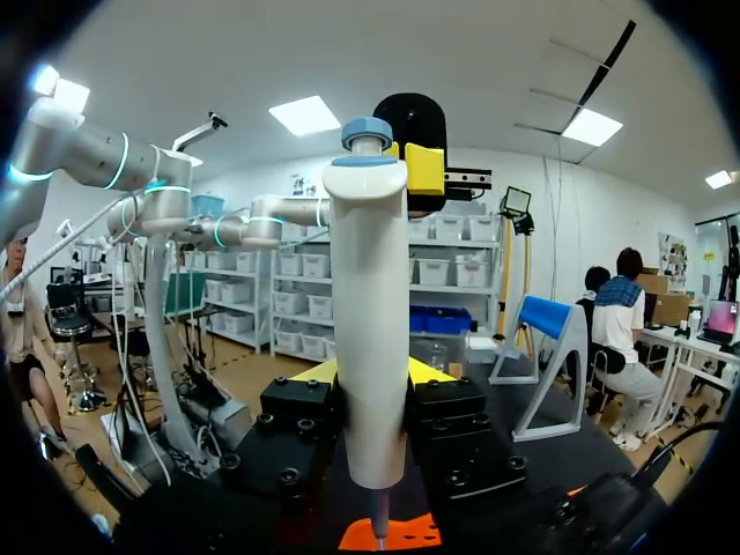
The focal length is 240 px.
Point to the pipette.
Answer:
[367,311]

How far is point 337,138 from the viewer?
8.710 ft

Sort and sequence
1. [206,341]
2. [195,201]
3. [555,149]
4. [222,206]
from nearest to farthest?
[555,149] < [206,341] < [195,201] < [222,206]

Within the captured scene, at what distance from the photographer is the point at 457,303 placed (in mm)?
2633

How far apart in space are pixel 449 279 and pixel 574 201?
2051 mm

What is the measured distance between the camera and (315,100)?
182.1 cm

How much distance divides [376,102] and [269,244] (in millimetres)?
1956

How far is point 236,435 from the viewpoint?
0.886m

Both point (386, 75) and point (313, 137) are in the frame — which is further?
point (313, 137)

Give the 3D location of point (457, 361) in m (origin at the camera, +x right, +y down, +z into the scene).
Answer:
(0.299, 0.328, 0.811)

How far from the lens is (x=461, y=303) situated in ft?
8.591

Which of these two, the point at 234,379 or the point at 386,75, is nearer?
the point at 386,75

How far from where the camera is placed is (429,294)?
2.713m

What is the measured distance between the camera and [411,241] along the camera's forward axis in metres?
2.244

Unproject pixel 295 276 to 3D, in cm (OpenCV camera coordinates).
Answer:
(-84.9, 6.2, 251.4)

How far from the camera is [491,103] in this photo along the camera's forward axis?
1672 mm

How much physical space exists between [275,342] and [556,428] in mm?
2837

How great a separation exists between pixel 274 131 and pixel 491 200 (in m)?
2.701
